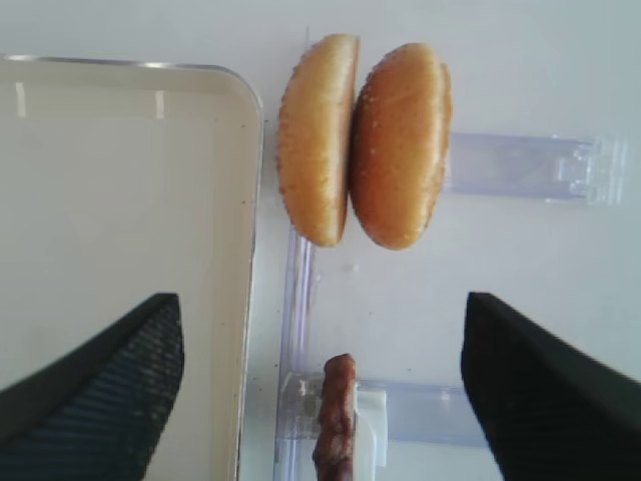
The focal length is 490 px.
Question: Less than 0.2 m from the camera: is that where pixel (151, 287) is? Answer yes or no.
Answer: No.

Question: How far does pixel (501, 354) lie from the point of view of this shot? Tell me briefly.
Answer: Pixel (501, 354) sits about 0.100 m away.

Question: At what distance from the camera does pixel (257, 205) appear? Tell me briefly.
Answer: Pixel (257, 205) sits about 0.285 m away.

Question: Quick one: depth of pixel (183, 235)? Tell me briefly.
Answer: About 0.289 m.

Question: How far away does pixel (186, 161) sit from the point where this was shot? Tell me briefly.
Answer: Somewhere near 0.285 m.

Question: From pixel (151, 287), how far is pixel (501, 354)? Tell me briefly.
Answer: Around 0.238 m.

